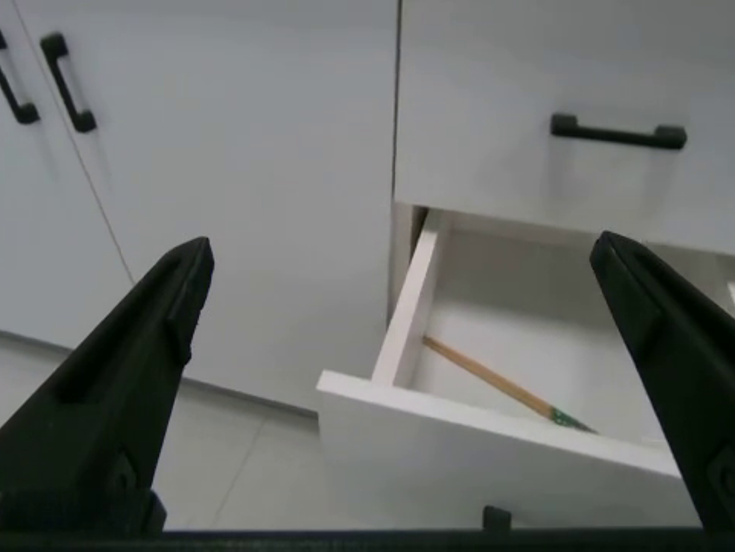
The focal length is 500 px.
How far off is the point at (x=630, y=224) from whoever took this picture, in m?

0.466 metres.

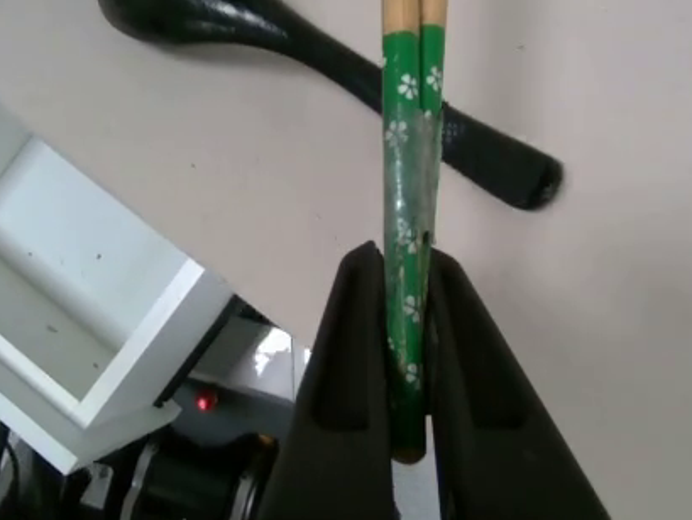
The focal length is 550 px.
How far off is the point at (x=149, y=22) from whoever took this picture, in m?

0.178 metres.

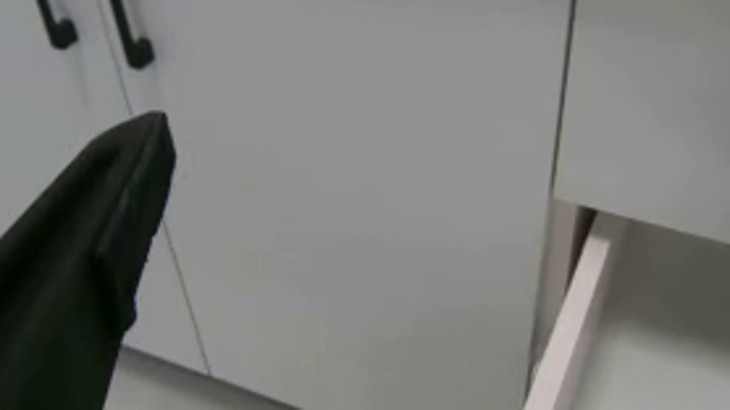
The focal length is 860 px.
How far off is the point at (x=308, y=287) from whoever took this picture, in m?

0.832 metres.

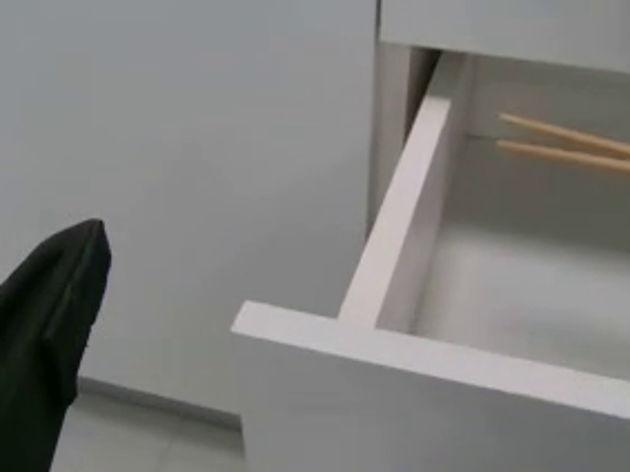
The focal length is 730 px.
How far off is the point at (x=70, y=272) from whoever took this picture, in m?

0.113 metres.

